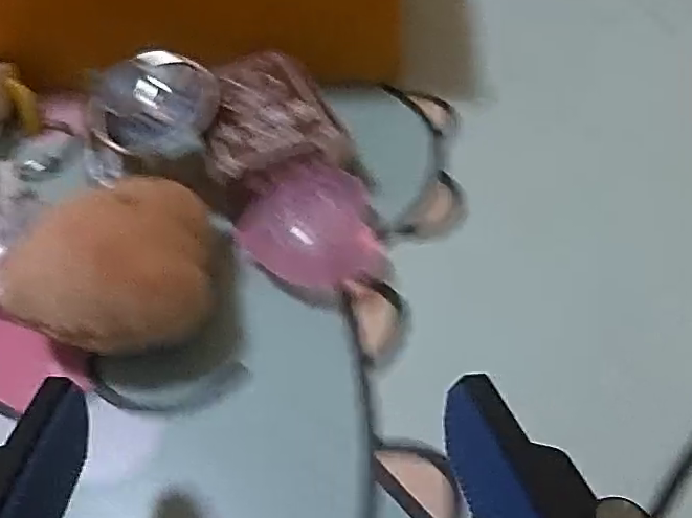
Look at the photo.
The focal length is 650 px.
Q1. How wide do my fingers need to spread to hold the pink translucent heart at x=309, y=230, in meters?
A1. 0.035

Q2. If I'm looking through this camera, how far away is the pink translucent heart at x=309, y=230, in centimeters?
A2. 16.7

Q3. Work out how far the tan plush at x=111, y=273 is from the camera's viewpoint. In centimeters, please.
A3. 14.5

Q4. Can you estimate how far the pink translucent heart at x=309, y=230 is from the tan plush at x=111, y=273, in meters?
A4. 0.052

